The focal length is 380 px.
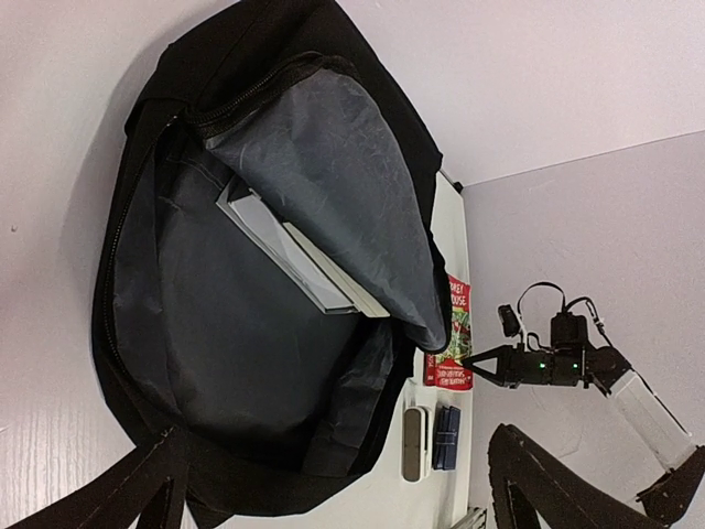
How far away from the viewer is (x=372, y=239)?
0.253m

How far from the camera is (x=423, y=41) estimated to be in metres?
0.503

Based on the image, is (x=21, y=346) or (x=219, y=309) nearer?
(x=21, y=346)

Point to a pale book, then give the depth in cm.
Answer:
(297, 258), 29.4 cm

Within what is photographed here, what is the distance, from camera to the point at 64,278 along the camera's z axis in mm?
185

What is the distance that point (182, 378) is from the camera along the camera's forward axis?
0.703ft

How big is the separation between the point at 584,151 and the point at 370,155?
2.319 feet

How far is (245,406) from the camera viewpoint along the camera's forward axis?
9.85 inches

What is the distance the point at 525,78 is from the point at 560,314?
411 millimetres

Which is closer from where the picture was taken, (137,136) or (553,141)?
(137,136)

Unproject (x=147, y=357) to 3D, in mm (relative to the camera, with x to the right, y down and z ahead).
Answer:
(-102, 52, 173)

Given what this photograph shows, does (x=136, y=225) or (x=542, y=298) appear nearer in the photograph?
(x=136, y=225)

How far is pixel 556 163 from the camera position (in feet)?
2.487

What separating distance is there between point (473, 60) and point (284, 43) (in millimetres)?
421

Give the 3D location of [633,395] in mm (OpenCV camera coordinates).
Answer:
(432, 204, 415)

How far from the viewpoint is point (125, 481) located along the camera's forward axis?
0.060 m

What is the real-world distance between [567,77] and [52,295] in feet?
2.439

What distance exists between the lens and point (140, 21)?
0.805ft
